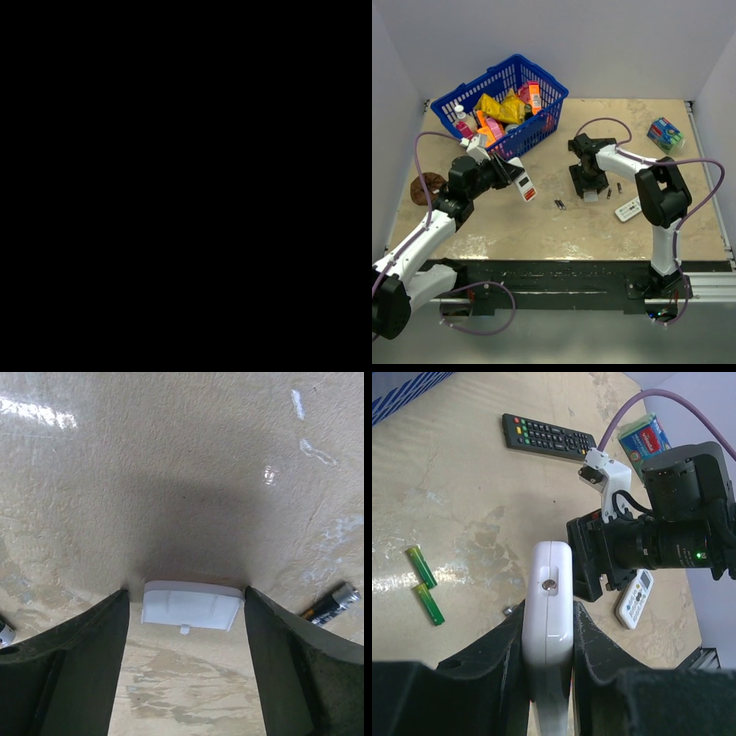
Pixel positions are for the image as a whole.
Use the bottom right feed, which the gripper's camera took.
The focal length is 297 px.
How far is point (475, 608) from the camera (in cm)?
32.0
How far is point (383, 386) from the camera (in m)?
0.186
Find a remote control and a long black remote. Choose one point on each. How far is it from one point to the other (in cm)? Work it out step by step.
Remote control: at (549, 599), depth: about 10.5 cm
Long black remote: at (549, 434), depth: about 44.2 cm
Gap in the image plane: about 19.9 cm
Depth gap = 44.2 - 10.5 = 33.7 cm
Straight-line distance = sqrt(gap in the image plane^2 + depth gap^2) = sqrt(19.9^2 + 33.7^2) = 39.1 cm
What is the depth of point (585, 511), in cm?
49.9
